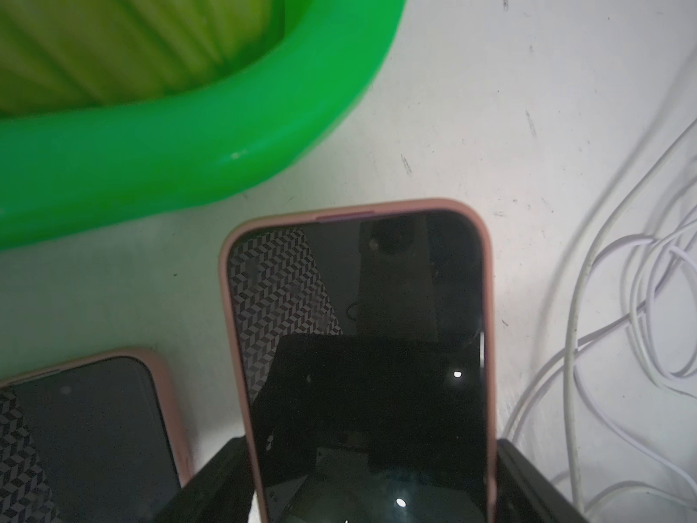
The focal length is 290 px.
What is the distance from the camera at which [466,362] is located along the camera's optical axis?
88 mm

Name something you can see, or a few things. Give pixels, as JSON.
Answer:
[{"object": "phone", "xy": [363, 362]}]

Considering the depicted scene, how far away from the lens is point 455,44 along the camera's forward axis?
0.19 meters

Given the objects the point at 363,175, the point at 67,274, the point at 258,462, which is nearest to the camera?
the point at 258,462

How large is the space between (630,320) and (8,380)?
1.128 feet

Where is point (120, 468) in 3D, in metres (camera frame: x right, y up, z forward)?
(-0.091, -0.077, 0.112)

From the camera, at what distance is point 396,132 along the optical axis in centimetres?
17.0

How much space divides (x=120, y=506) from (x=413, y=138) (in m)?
0.21

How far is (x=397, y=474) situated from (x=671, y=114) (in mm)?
348

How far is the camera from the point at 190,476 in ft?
0.40

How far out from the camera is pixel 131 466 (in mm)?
113

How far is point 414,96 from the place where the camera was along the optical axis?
0.18 metres

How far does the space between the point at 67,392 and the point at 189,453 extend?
0.05m

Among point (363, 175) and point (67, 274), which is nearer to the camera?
point (67, 274)

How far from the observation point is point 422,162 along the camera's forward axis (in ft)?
0.57

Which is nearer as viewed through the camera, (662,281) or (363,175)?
(363,175)

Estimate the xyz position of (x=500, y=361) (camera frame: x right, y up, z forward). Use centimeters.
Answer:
(9.1, -5.6, 17.8)

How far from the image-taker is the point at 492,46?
0.660 feet
